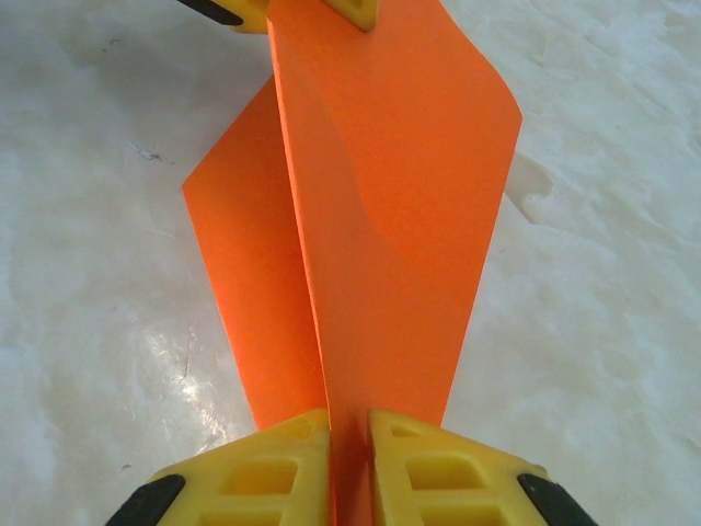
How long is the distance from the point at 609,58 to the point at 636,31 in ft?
0.127

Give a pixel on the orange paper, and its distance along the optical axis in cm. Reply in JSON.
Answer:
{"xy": [394, 164], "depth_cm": 12.2}

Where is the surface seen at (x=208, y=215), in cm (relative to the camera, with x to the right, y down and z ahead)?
(-4.3, -1.6, 13.2)

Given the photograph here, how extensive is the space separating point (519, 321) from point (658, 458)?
0.174 ft

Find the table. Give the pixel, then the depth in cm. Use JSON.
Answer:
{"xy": [88, 274], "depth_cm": 11.8}

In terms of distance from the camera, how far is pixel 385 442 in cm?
7.4

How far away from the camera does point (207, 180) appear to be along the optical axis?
13.8cm

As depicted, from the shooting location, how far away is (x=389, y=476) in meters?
0.064

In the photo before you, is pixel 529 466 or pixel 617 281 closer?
pixel 529 466

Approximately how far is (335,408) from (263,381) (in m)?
0.029

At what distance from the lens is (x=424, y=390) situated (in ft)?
0.367

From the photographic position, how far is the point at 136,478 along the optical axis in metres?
0.098

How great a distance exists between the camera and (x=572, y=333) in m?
0.136

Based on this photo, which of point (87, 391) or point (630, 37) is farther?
point (630, 37)

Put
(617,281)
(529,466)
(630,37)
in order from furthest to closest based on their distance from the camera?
(630,37) → (617,281) → (529,466)

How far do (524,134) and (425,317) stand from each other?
104mm

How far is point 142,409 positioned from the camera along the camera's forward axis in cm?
10.5

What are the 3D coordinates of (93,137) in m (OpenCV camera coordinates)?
(-0.084, -0.043, 0.140)

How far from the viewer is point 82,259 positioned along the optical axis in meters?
0.120
